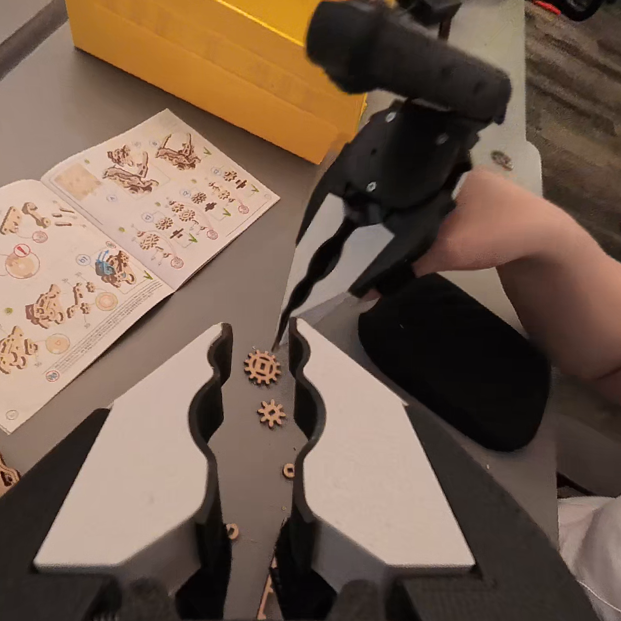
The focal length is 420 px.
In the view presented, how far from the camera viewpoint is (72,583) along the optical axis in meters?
0.05

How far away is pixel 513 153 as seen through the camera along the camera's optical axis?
649 mm

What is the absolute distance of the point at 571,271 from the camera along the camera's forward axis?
354 millimetres

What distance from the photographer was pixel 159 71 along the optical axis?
1.380 feet

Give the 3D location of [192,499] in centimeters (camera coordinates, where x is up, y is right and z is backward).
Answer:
(-3.3, -2.1, -6.8)

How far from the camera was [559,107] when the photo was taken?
2604 millimetres

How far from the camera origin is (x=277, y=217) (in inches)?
16.22

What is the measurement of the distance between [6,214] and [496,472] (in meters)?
0.43

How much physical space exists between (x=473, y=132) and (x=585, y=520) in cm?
34.5

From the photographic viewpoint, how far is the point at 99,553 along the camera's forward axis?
0.188 feet

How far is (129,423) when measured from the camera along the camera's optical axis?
84 millimetres

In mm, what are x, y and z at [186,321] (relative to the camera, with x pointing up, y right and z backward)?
(-11, -99, -319)

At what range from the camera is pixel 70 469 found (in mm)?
72

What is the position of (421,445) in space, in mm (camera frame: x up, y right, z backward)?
(-28, 21, -85)
